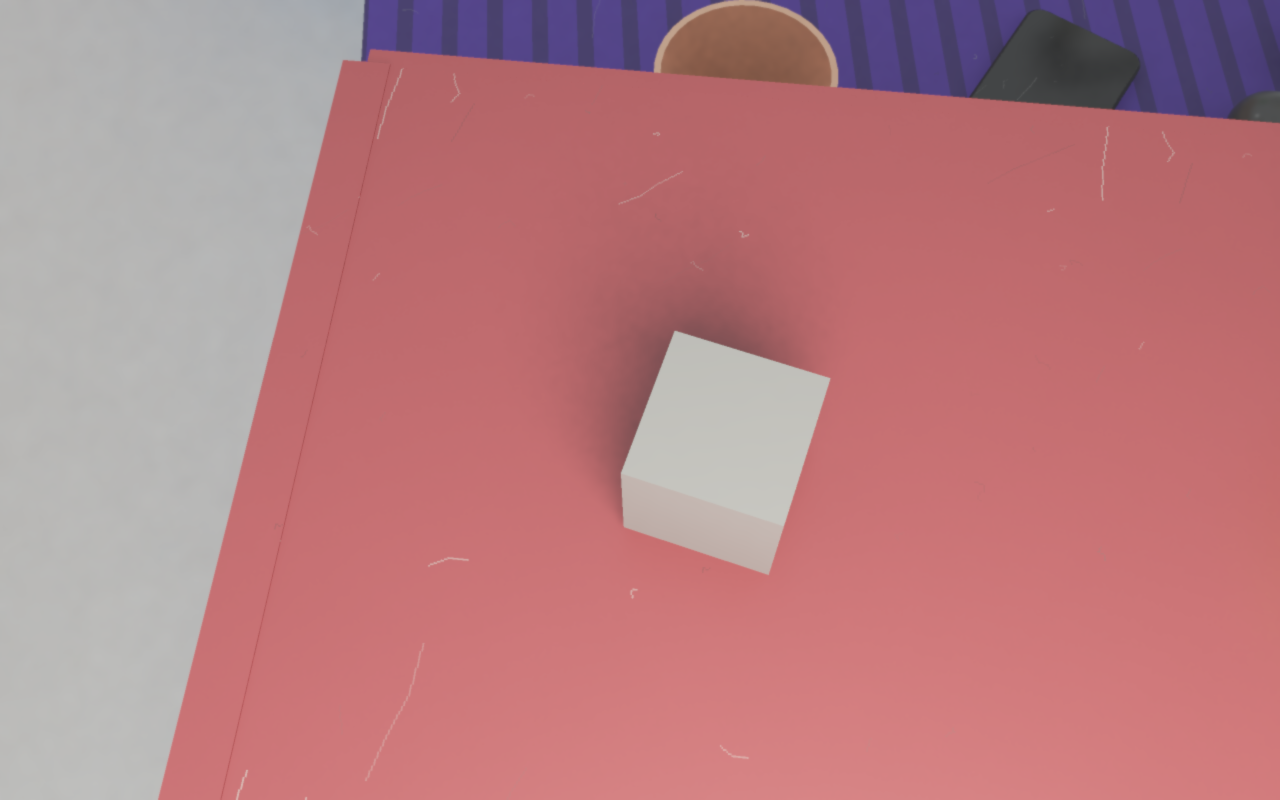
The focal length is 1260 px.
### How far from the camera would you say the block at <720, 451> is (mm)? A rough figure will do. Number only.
188

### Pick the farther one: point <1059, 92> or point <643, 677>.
point <1059, 92>

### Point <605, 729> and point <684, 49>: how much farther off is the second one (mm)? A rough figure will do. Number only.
403

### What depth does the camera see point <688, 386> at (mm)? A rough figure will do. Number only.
192

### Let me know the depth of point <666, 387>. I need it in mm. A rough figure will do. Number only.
192

